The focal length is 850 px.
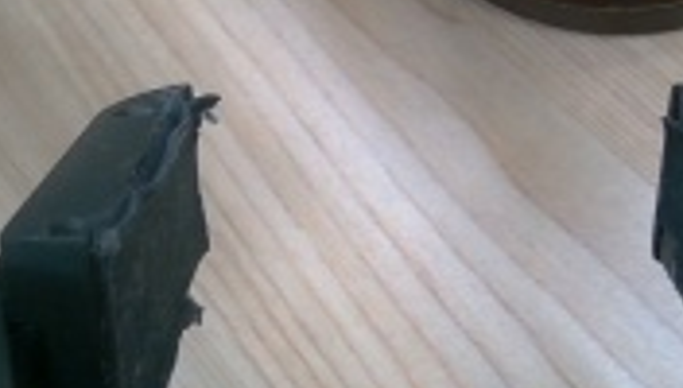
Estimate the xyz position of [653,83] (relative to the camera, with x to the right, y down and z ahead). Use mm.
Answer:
(67, -24, 178)

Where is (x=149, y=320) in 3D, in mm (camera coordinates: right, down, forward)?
(-17, 11, 79)

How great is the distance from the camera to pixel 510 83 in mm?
186

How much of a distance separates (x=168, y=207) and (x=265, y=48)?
0.414 feet

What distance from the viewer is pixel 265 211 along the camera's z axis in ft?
0.619

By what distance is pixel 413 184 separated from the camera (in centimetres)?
18.3

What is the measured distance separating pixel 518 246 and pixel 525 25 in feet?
0.172

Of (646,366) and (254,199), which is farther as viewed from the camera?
(254,199)

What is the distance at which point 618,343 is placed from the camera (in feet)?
0.533

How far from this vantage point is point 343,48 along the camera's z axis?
19.9 cm

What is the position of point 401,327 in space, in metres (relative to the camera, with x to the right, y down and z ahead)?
(0.012, 0.026, 0.173)

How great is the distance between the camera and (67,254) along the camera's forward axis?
67 millimetres

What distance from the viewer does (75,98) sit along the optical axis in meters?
0.211

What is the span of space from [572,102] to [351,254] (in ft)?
0.189

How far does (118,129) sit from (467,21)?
124 mm

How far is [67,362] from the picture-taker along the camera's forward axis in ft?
0.231

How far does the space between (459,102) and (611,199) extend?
3.9 cm

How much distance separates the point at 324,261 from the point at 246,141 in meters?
0.035

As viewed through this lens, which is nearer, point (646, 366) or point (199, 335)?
point (646, 366)

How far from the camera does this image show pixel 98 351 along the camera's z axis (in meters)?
0.070
